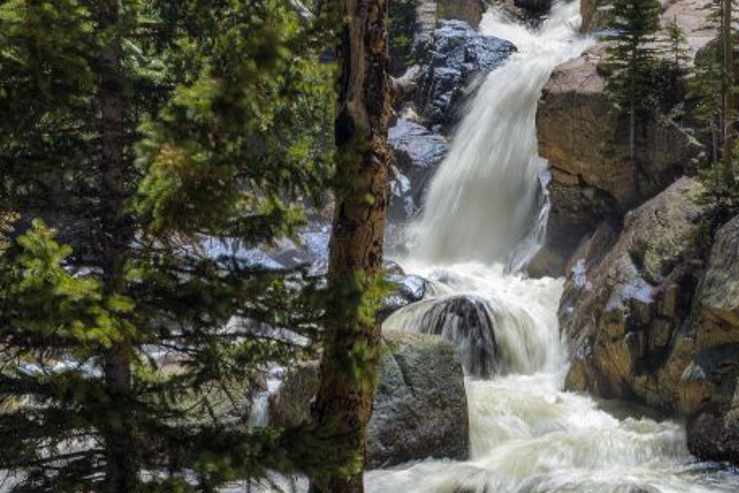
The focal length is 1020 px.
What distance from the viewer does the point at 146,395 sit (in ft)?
24.4

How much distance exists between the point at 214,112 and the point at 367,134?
4.73ft

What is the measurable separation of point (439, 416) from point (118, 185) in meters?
11.9

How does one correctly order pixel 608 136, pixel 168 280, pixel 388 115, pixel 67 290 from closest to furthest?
pixel 67 290 < pixel 168 280 < pixel 388 115 < pixel 608 136

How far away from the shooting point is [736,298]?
17.9 metres

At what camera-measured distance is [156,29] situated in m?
7.97

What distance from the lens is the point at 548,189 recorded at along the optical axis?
29.6 m

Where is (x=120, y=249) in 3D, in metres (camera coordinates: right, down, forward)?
(-1.68, 0.04, 7.33)

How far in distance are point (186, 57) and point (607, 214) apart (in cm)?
2154

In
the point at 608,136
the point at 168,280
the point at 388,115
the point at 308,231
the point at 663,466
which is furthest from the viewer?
the point at 308,231

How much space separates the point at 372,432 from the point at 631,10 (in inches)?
571

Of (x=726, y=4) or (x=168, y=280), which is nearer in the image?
(x=168, y=280)

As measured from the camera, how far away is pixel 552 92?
28.7m

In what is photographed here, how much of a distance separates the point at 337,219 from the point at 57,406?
235cm

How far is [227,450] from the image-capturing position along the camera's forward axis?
6.75m

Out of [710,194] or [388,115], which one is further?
[710,194]

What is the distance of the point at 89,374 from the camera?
718 cm

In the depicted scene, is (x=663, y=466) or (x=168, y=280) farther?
(x=663, y=466)

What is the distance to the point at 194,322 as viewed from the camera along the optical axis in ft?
23.5

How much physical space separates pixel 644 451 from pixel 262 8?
12.6m

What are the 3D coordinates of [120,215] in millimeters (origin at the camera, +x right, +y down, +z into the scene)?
(-1678, -192, 7332)

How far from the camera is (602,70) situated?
27386 mm

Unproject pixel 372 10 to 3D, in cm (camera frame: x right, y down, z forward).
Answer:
(5, -176, 795)
